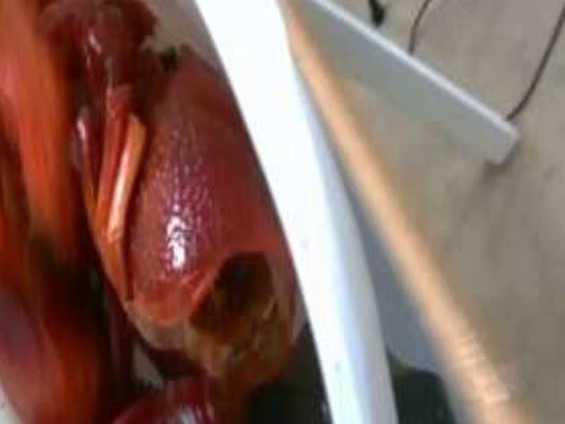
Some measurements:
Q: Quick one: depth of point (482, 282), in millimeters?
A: Looks like 1146 mm.
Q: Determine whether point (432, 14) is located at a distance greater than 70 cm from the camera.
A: yep
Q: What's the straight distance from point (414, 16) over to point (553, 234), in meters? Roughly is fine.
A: That's roughly 0.47 m.
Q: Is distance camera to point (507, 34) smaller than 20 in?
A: nope
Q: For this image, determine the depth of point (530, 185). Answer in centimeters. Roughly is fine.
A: It's 113 cm away.
